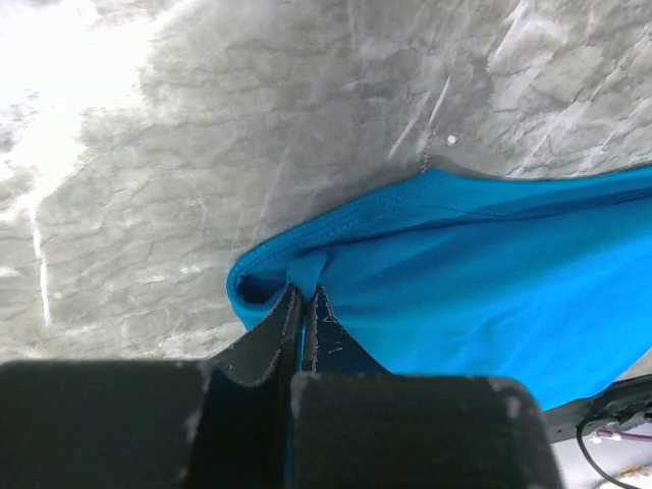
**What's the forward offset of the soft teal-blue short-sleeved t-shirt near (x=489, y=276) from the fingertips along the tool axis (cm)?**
1.6 centimeters

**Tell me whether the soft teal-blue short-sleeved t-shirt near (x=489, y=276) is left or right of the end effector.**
right

